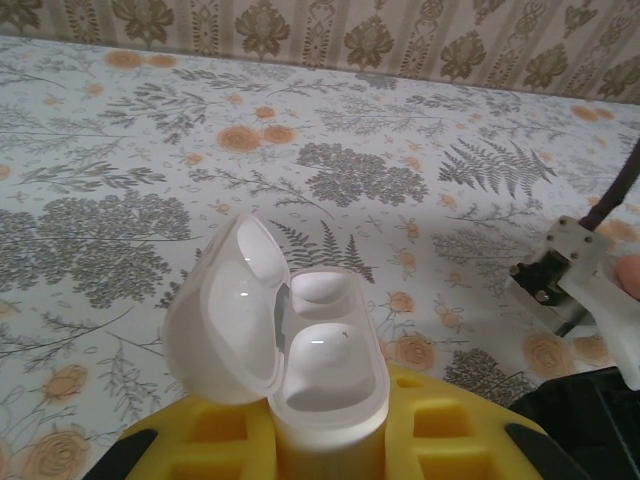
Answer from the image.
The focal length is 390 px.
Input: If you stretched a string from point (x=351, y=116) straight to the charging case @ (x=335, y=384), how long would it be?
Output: 41.3 cm
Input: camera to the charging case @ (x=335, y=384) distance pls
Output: 6.8 cm
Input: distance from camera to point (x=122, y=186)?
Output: 31.9 cm
